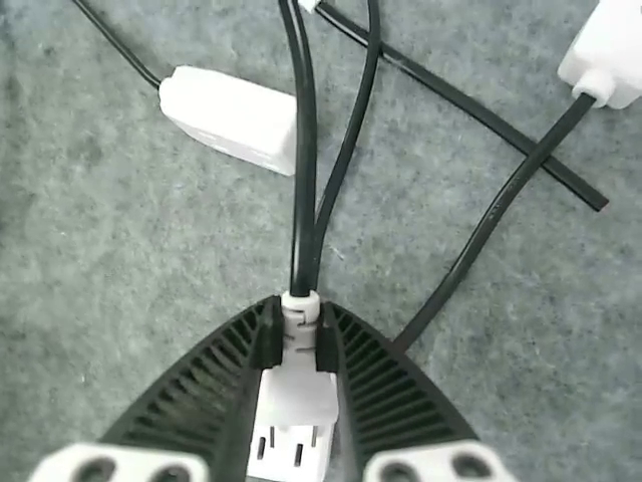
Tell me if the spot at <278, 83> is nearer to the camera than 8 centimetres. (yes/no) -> No
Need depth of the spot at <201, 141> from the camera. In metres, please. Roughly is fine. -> 0.18 metres
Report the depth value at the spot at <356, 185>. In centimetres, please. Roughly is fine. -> 17 centimetres
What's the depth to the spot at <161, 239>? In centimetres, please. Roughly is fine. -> 18 centimetres
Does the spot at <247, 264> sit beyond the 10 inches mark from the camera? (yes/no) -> No
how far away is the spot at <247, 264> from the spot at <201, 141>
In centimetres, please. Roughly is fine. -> 5 centimetres
